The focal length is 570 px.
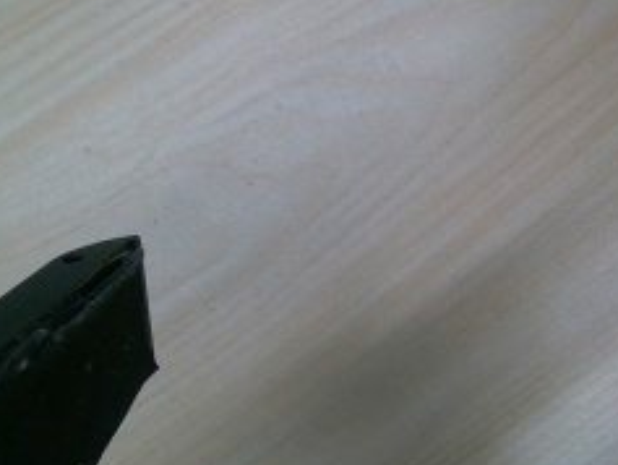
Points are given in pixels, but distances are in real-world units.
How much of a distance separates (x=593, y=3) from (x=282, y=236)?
10.3 centimetres

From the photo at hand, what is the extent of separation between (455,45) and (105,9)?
9.6 cm

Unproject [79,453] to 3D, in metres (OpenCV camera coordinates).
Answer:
(-0.029, 0.028, 0.076)

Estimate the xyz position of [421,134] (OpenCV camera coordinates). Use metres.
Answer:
(0.029, -0.025, 0.144)

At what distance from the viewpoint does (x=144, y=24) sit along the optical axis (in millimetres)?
160

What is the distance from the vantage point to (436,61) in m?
0.15

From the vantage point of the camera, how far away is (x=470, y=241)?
139 millimetres

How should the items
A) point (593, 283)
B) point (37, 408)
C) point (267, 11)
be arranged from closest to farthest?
point (37, 408) → point (593, 283) → point (267, 11)

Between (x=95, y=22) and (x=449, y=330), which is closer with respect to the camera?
(x=449, y=330)

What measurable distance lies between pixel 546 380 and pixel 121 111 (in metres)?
0.13

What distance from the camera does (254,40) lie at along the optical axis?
154 millimetres

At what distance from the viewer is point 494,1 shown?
14.6cm

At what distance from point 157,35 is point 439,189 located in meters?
0.09

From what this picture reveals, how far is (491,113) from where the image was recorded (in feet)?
0.47

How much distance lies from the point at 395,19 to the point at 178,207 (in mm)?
76

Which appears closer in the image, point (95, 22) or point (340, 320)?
point (340, 320)

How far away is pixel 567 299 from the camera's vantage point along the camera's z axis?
133 mm

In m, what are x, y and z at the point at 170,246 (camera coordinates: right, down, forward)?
(-0.035, 0.004, 0.150)

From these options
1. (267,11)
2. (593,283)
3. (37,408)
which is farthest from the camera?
(267,11)

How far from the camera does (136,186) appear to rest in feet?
0.50

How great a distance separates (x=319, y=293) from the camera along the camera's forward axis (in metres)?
0.14

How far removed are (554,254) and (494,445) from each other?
0.05 meters
